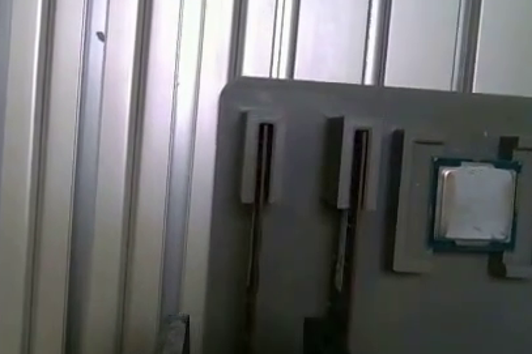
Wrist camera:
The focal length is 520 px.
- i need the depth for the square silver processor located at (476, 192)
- approximately 0.204 m
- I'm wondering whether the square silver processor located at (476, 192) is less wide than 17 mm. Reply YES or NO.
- NO
